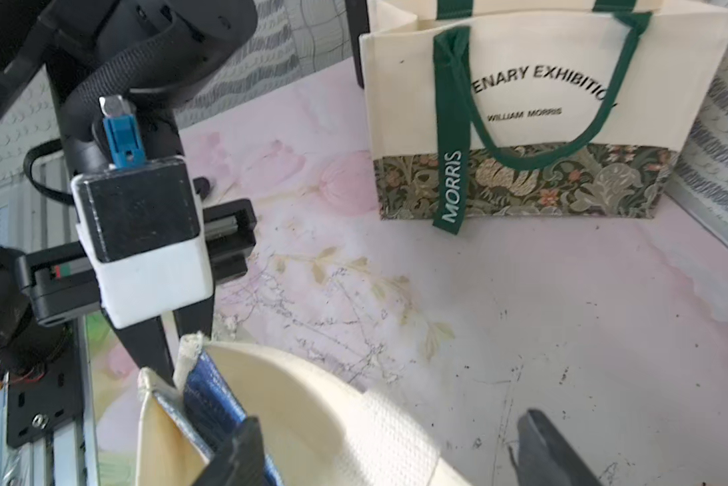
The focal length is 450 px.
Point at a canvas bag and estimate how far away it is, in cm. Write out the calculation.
Position in the image: (535, 86)
Endpoints: (368, 114), (709, 86)
Span in pixels = √((709 − 368)² + (114 − 86)²) = 342 px
Actual span ≈ 33.7 cm
Distance = focal length × actual span ÷ span in pixels = 450 × 33.7 ÷ 342 = 44.3 cm
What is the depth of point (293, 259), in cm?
56.5
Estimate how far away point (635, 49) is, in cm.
42.2
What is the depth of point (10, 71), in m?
0.21
